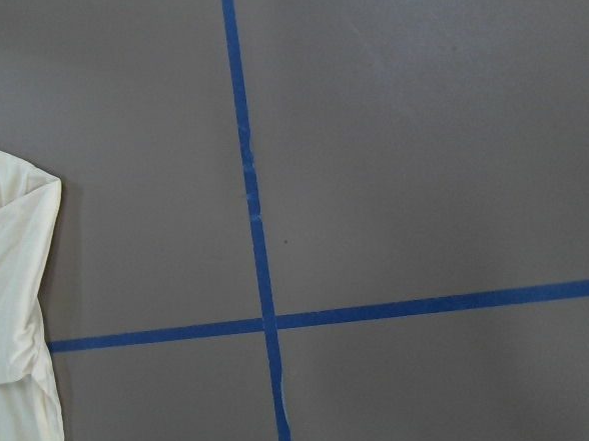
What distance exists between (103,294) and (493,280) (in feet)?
0.977

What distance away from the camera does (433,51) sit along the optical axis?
0.312 m

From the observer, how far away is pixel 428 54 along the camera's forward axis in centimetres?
31.2

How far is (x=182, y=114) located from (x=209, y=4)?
8.9cm

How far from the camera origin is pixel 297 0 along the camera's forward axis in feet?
1.124

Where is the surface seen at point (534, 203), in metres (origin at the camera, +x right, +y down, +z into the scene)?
(0.150, -0.011, 0.290)

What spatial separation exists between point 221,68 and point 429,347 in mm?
255

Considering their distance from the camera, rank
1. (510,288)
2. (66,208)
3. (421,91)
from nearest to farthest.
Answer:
(510,288) < (421,91) < (66,208)

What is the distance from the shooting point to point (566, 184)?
11.21 inches

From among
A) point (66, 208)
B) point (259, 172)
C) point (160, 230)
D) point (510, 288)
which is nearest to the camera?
point (510, 288)

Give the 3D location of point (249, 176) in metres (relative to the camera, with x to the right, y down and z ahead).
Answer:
(-0.034, -0.033, 0.348)

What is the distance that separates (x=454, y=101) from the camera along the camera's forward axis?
30.6 cm

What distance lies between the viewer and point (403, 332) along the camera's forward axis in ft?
1.017

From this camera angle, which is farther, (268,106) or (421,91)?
(268,106)

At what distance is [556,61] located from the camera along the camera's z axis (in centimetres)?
28.9

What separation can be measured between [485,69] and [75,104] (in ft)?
1.080

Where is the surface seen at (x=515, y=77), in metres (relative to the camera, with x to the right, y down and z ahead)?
(0.141, -0.092, 0.296)

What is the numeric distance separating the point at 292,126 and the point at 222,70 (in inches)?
2.94

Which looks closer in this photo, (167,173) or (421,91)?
(421,91)

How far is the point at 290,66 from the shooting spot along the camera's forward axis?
13.47 inches

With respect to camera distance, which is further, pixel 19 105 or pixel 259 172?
pixel 19 105

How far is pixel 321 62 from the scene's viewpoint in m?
0.335

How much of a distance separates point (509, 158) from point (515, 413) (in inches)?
6.31
